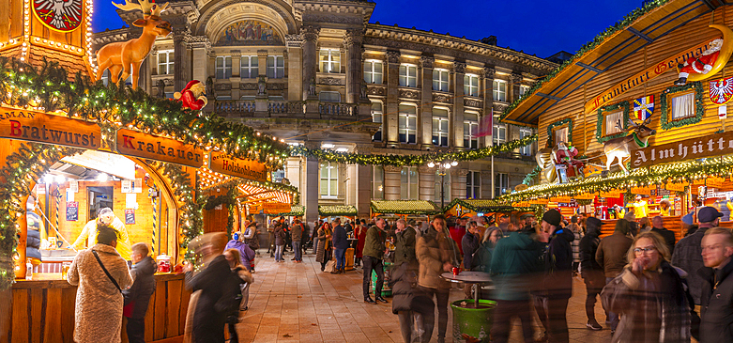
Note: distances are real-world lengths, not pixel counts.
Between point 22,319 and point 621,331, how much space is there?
614 cm

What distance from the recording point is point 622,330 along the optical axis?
3.39 m

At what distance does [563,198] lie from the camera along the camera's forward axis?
22.0 meters

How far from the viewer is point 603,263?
7.71 m

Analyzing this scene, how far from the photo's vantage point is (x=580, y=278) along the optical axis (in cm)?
1522

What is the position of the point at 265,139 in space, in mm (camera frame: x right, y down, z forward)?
(-2050, -647, 11198)

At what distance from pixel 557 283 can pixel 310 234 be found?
77.7 feet

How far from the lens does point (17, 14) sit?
7518 millimetres

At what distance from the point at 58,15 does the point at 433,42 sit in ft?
97.8

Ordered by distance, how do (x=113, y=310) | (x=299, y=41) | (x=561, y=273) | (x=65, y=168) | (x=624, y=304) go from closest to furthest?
(x=624, y=304), (x=113, y=310), (x=561, y=273), (x=65, y=168), (x=299, y=41)

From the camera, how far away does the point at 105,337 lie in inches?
231

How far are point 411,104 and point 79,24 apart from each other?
2875cm

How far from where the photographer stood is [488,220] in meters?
19.7

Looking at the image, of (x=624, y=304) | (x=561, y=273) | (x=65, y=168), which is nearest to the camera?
(x=624, y=304)

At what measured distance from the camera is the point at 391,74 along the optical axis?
34807mm

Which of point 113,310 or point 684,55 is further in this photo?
point 684,55

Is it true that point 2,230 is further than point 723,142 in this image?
No

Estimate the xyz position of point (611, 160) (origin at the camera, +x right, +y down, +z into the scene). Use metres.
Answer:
(8.12, -0.37, 18.03)

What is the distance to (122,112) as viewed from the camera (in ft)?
24.0

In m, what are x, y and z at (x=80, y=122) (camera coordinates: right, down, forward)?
(-3.62, -0.62, 7.05)

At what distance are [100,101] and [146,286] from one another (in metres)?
2.47

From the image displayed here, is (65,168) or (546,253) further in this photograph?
(65,168)

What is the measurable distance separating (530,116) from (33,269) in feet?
67.8
